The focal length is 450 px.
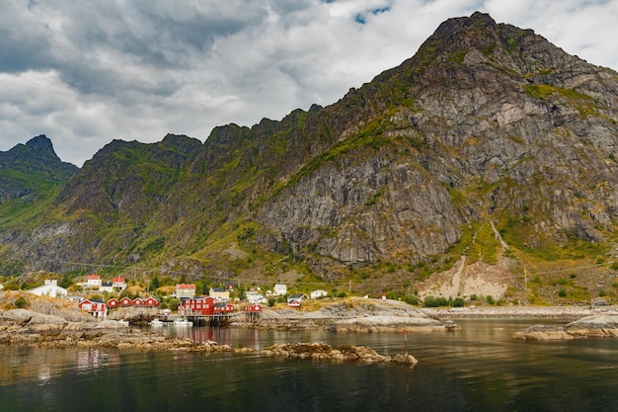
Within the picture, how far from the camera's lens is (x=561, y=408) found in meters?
38.7

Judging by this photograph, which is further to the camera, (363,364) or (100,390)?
(363,364)

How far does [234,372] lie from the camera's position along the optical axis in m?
56.8

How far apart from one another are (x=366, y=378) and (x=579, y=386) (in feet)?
72.6

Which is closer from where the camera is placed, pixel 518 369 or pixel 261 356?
pixel 518 369

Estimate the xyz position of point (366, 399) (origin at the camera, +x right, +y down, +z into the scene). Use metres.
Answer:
(5.39, 18.06, 42.34)

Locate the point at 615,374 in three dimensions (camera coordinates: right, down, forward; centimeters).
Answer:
(3661, 2016, 5419)

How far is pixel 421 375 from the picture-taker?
53.7 metres

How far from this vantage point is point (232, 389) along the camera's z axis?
154 ft

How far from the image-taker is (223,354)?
7500cm

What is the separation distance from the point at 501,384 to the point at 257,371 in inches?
1120

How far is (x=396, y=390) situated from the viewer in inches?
1805

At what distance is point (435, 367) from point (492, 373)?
7.47 metres

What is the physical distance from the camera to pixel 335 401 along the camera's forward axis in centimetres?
4203

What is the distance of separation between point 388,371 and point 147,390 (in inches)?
1109

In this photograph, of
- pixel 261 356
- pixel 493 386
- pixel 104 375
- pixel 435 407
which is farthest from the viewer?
pixel 261 356

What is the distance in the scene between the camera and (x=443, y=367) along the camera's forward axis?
196 feet

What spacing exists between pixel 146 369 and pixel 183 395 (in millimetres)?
18637

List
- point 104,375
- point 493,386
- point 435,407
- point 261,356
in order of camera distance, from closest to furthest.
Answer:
1. point 435,407
2. point 493,386
3. point 104,375
4. point 261,356

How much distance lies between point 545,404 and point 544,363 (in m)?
25.9

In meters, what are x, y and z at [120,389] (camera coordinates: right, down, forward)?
(-19.84, 19.37, 47.88)

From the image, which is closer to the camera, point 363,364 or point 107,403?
point 107,403

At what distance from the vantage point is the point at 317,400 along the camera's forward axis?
42375mm
